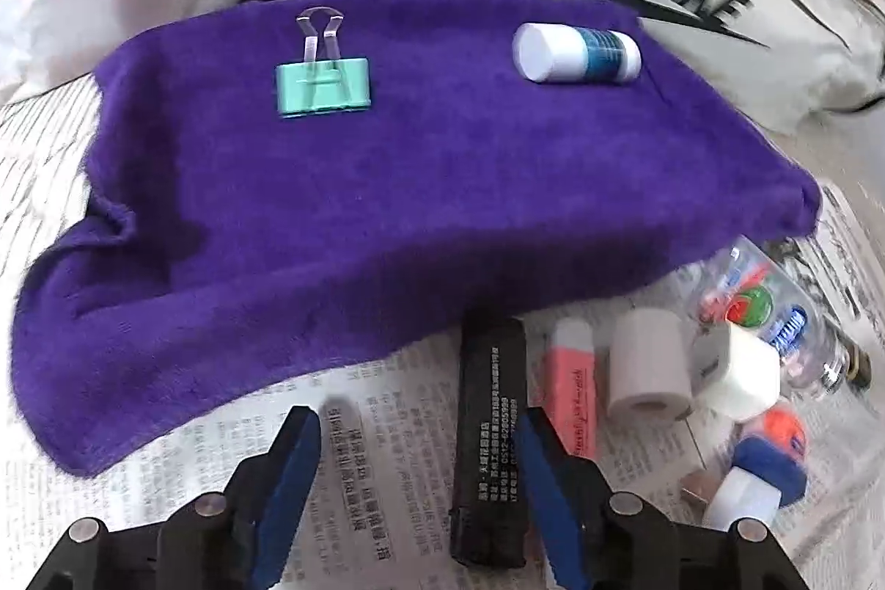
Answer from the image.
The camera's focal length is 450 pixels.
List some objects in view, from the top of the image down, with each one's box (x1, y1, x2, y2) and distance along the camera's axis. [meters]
- teal binder clip: [276, 6, 370, 117]; 0.196 m
- clear plastic bottle: [691, 237, 849, 398]; 0.145 m
- white tape roll: [608, 307, 692, 428]; 0.122 m
- black box: [449, 312, 528, 569]; 0.111 m
- pink tube: [544, 318, 597, 460]; 0.132 m
- white cube: [691, 321, 781, 422]; 0.126 m

